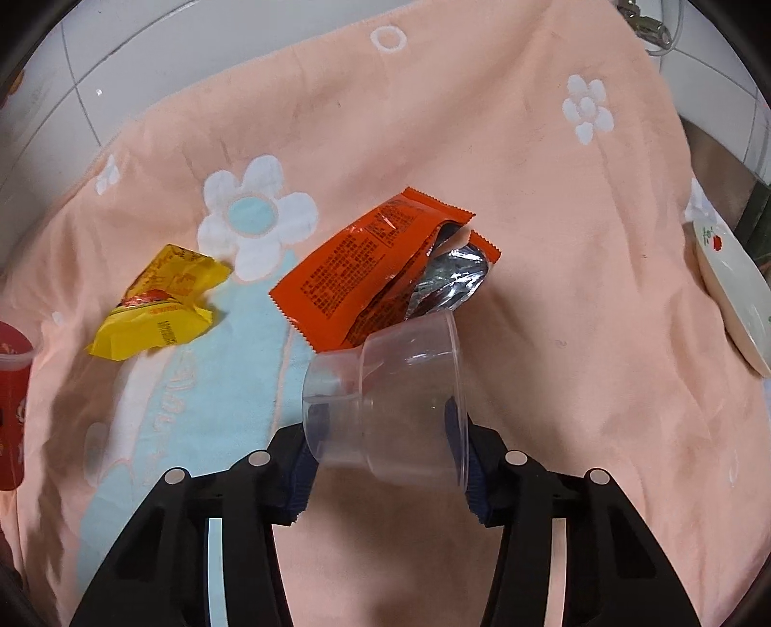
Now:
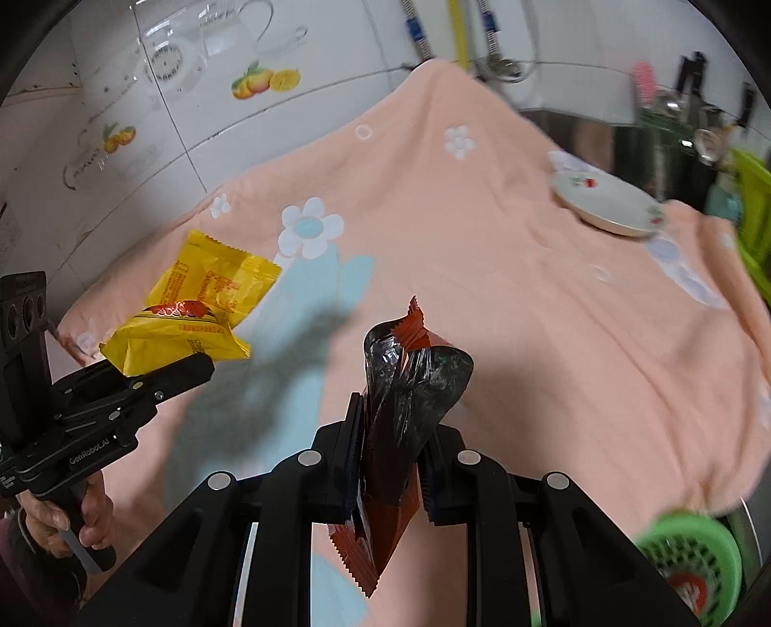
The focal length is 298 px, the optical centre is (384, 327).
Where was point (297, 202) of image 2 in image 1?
[233, 164]
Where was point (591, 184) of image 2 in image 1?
[716, 244]
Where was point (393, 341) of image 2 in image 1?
moved
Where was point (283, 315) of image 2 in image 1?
[176, 427]
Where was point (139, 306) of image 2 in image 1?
[43, 311]
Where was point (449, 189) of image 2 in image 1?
[551, 194]
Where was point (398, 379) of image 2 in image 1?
moved
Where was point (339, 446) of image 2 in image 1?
on the gripper
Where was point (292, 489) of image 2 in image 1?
on the gripper
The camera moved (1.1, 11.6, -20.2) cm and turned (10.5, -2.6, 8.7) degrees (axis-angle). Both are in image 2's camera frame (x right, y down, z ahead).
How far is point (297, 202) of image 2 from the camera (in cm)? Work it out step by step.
Same point in image 1: (233, 164)
Lens distortion: too large to triangulate
Depth by eye: about 39.4 cm
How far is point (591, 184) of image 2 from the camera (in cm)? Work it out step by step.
Same point in image 1: (716, 244)
Lens distortion: too large to triangulate
Depth by eye: about 34.6 cm
